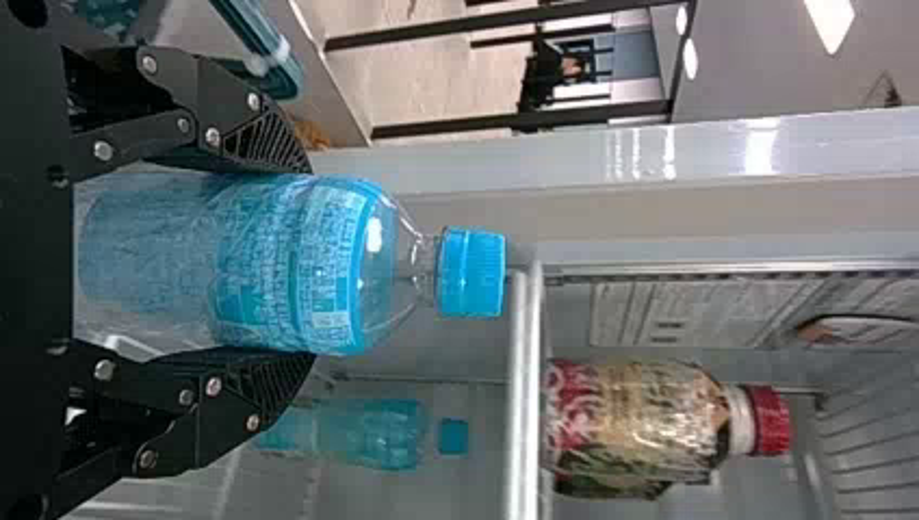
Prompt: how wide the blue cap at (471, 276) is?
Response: 0.9 inches

